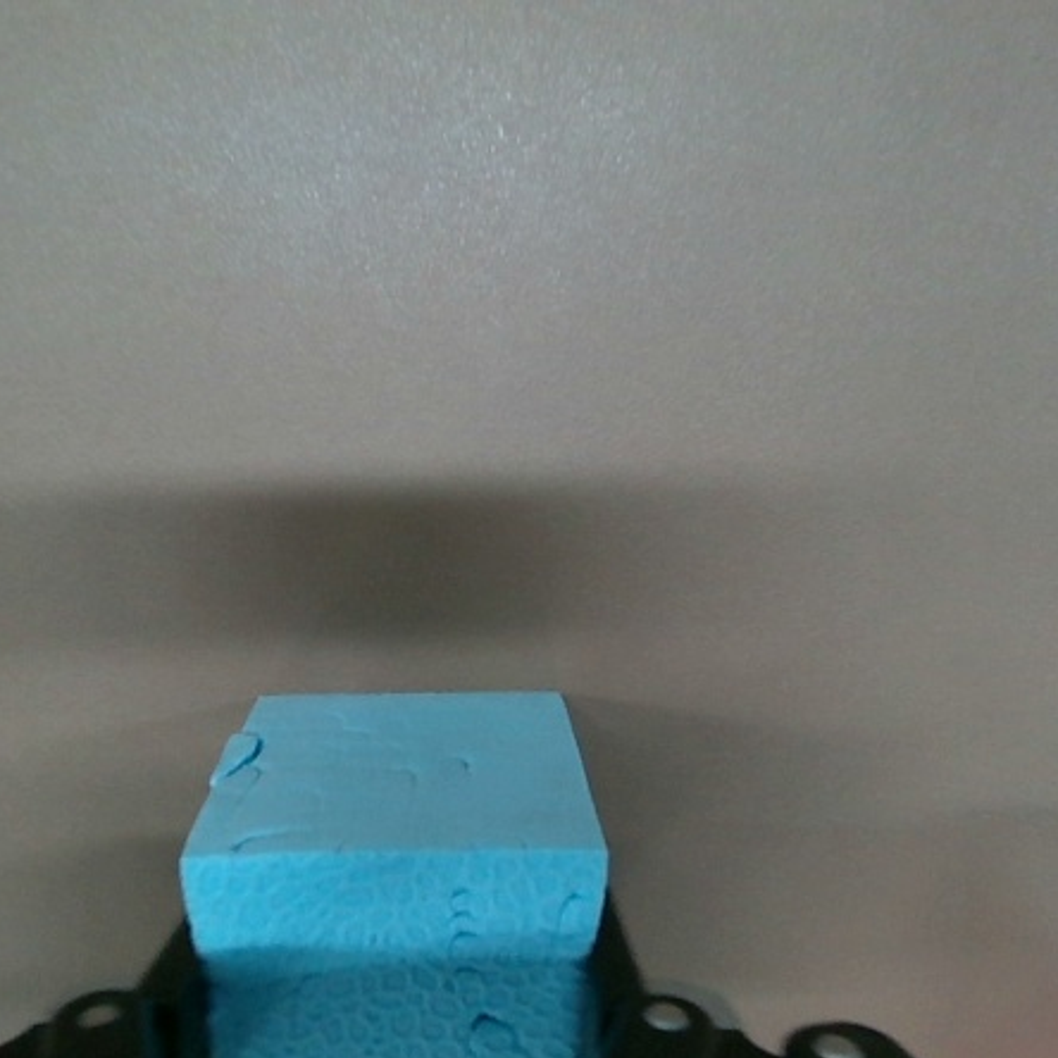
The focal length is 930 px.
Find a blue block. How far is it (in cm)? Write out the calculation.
Location: (396, 851)
Opposite edges: (189, 918), (599, 918)
Size in pixels = 599 − 189 = 410 px
Actual size ≈ 5.6 cm
Distance = focal length × actual size ÷ size in pixels = 930 × 5.6 ÷ 410 = 12.7 cm
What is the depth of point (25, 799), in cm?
18.4
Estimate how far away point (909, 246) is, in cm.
16.5
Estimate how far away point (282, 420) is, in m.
0.167
